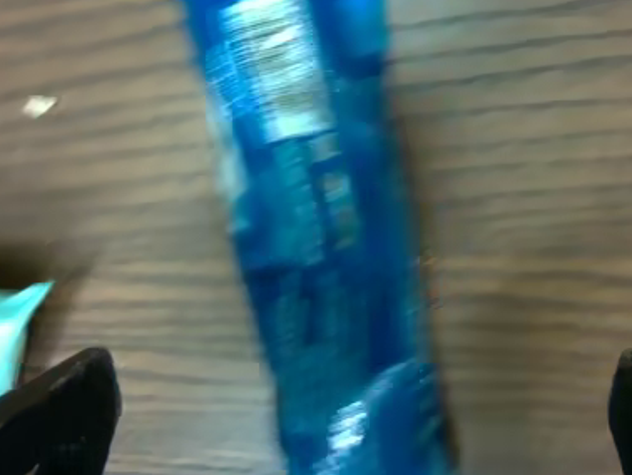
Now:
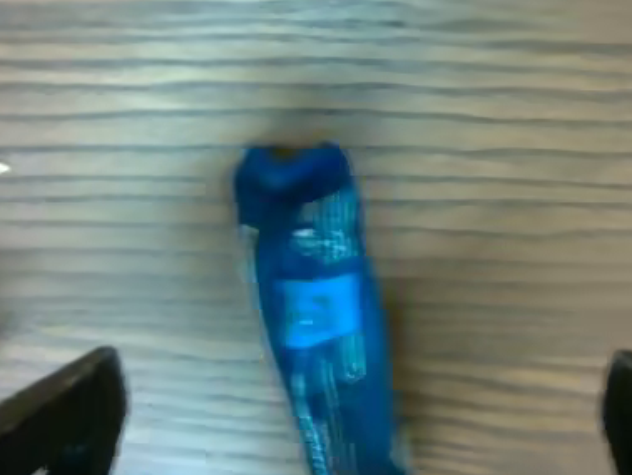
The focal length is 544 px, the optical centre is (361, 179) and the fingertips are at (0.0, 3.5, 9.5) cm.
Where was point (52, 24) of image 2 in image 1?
out of view
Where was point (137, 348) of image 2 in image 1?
[207, 279]
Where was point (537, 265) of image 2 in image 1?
out of view
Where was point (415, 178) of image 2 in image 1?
[482, 49]
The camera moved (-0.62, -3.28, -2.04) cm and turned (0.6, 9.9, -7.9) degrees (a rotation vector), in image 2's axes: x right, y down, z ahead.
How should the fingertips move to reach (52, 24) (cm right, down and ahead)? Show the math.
Match in image 1: out of view, so can't triangulate
Depth by eye: about 16.6 cm
Right of the camera = (x - centre x) * depth / focal length = (52 - 361) * 16.6 / 544 = -9.4 cm
Down from the camera = (y - centre y) * depth / focal length = (24 - 179) * 16.6 / 544 = -4.7 cm
From the fingertips = (right, down, depth) - fingertips = (-9.4, -4.7, 16.6) - (0.0, 3.5, 9.5) = (-9.4, -8.2, 7.1) cm
Between the fingers? no
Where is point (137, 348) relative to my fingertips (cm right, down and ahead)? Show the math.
Match in image 1: (207, 279)
Lens distortion: small
Without the rotation = (207, 279) rotated by (-0.6, -9.9, 7.9) degrees = (85, 262)
Shift in y = 262 - 348 = -86 px
Pixels from centre = 262 - 179 = 83 px
Depth = (focal length * move down - pixels from centre * move ahead) / shift = (544 * (-3.28) - 83 * (-2.04)) / (-86) = (-1784.32 - (-169.32)) / (-86) = -1615 / (-86) = 18.8 cm
Right of the camera = (x - centre x) * depth / focal length = (137 - 361) * 18.8 / 544 = -7.7 cm
Down from the camera = (y - centre y) * depth / focal length = (348 - 179) * 18.8 / 544 = 5.8 cm
From the fingertips = (right, down, depth) - fingertips = (-7.7, 5.8, 18.8) - (0.0, 3.5, 9.5) = (-7.7, 2.3, 9.3) cm
Between the fingers? no
